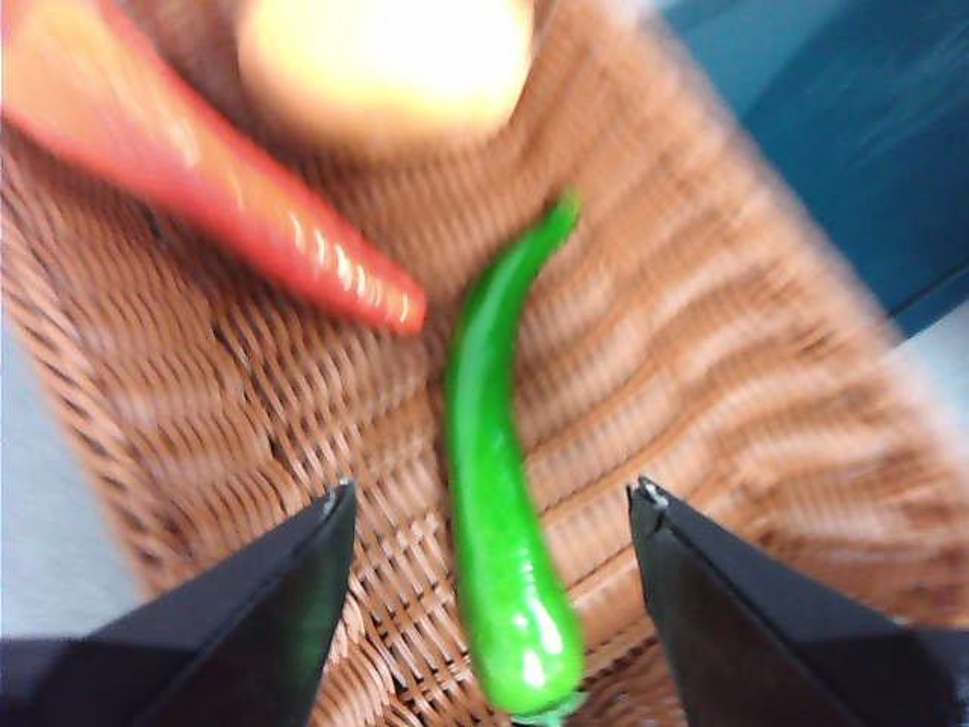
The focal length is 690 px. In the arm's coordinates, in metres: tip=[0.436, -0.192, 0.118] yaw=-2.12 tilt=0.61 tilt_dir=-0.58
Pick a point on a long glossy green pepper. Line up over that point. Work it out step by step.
Long glossy green pepper: pixel (500, 502)
Going straight down, the gripper lands at: (491, 515)
Error right in the image ≈ 0.003 m
Error up in the image ≈ 0.004 m
Image right, in the arm's axes = (cos(yaw), sin(yaw)) = (cos(-2.12), sin(-2.12)) = (-0.522, -0.853)
Image up, in the arm's axes = (-sin(yaw), cos(yaw)) = (0.853, -0.522)
Move = error right · image right + error up · image up = 0.003 · (-0.522, -0.853) + 0.004 · (0.853, -0.522) = (0.002, -0.005) m
Target = tip + move = (0.436, -0.192) + (0.002, -0.005) = (0.438, -0.197) m
Distance to move = √(0.002² + (-0.005)²) = 0.005 m
Lined up before moving (within 0.02 m)? 0.005 < 0.02, so yes
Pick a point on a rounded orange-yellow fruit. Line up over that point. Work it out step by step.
Rounded orange-yellow fruit: pixel (386, 62)
Going straight down, the gripper lands at: (491, 515)
Error right in the image ≈ -0.031 m
Error up in the image ≈ 0.131 m
Image right, in the arm's axes = (cos(yaw), sin(yaw)) = (cos(-2.12), sin(-2.12)) = (-0.522, -0.853)
Image up, in the arm's axes = (-sin(yaw), cos(yaw)) = (0.853, -0.522)
Move = error right · image right + error up · image up = -0.031 · (-0.522, -0.853) + 0.131 · (0.853, -0.522) = (0.128, -0.042) m
Target = tip + move = (0.436, -0.192) + (0.128, -0.042) = (0.564, -0.234) m
Distance to move = √(0.128² + (-0.042)²) = 0.135 m
Lined up before moving (within 0.02 m)? 0.135 ≥ 0.02, so no
